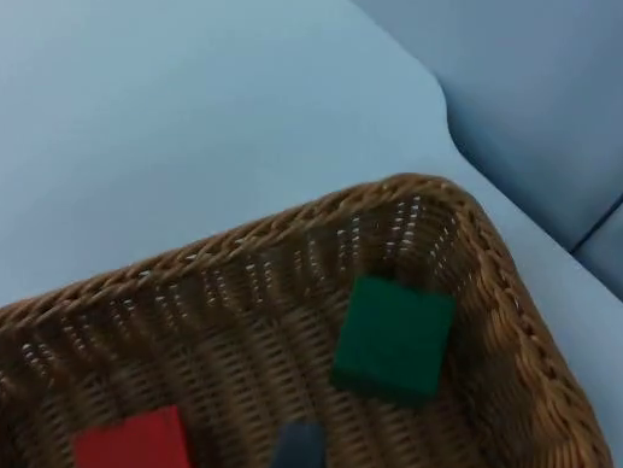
which is deeper the basket at pixel (219, 327) or the green cube at pixel (392, 346)
Reply in plain English. -> Looks like the basket.
Before the grasp: does the green cube at pixel (392, 346) fit within a 4 in grip aperture? Return a boolean. -> True
